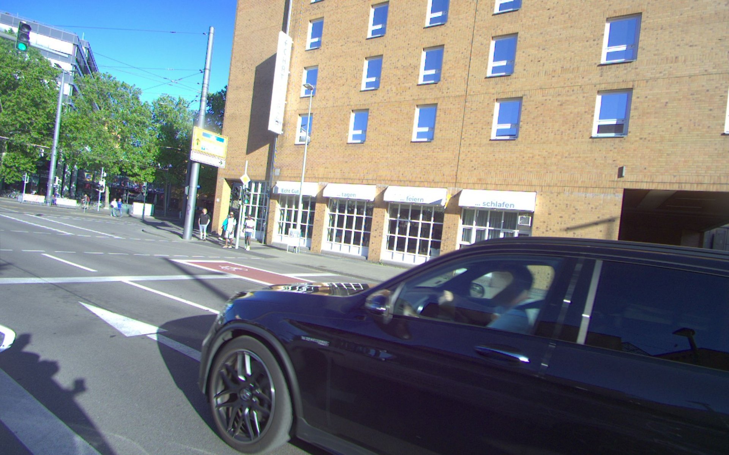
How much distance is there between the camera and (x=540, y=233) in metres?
15.4

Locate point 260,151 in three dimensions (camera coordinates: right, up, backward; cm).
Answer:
(-687, 538, -2431)

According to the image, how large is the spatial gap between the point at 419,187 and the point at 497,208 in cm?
398

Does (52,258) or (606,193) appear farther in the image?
(606,193)

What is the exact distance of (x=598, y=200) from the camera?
14.4m

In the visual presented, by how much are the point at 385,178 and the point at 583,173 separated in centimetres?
879

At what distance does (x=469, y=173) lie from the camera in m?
17.1

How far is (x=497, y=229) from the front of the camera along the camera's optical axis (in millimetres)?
16504

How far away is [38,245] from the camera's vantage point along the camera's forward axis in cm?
1134

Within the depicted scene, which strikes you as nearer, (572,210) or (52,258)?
(52,258)

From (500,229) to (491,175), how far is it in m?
2.32

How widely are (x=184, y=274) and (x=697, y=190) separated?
654 inches

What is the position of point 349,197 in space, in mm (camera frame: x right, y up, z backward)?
(-907, 2053, -19931)

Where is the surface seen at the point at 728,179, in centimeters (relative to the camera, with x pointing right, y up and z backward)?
(1213, 188, -1252)

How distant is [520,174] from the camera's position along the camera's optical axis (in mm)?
15905

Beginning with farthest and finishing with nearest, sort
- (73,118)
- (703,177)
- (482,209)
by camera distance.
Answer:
(73,118) > (482,209) > (703,177)

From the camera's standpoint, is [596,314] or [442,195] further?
[442,195]

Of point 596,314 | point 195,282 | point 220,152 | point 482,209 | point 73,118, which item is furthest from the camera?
point 73,118

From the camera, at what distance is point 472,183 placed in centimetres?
1695

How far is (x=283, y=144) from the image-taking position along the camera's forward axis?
23.1m

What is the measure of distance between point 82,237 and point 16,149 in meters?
50.8

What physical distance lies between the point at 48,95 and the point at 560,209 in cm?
6224

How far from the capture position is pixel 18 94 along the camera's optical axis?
46.3 metres
